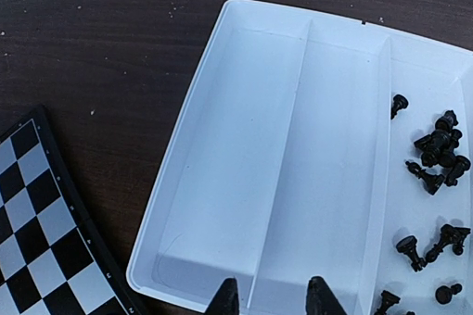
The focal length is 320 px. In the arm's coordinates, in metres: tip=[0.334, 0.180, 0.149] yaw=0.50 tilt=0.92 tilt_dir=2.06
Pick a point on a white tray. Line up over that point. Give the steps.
White tray: at (274, 195)
Going straight down, the gripper lands at: (271, 286)
Gap right in the image: about 0.002 m
Gap up in the image: about 0.071 m
Image right, in the arm's axes = (cos(yaw), sin(yaw)) = (cos(0.50), sin(0.50)) = (0.878, 0.479)
Image up, in the arm's axes = (-sin(yaw), cos(yaw)) = (-0.479, 0.878)
Move = gap right * image right + gap up * image up = 0.002 * (0.878, 0.479) + 0.071 * (-0.479, 0.878) = (-0.032, 0.063) m
New position = tip + move = (0.334, 0.180) + (-0.032, 0.063) = (0.302, 0.243) m
Length of the move = sqrt((-0.032)^2 + 0.063^2) = 0.071 m
Lined up before the move (within 0.02 m)? 0.071 >= 0.02, so no
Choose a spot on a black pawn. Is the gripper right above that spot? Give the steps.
Black pawn: at (434, 181)
Going straight down, the gripper lands at: (271, 286)
Gap right in the image: about 0.137 m
Gap up in the image: about 0.073 m
Image right, in the arm's axes = (cos(yaw), sin(yaw)) = (cos(0.50), sin(0.50)) = (0.878, 0.479)
Image up, in the arm's axes = (-sin(yaw), cos(yaw)) = (-0.479, 0.878)
Move = gap right * image right + gap up * image up = 0.137 * (0.878, 0.479) + 0.073 * (-0.479, 0.878) = (0.085, 0.130) m
New position = tip + move = (0.334, 0.180) + (0.085, 0.130) = (0.419, 0.310) m
Length of the move = sqrt(0.085^2 + 0.130^2) = 0.155 m
Lined up (within 0.02 m)? 0.155 >= 0.02, so no
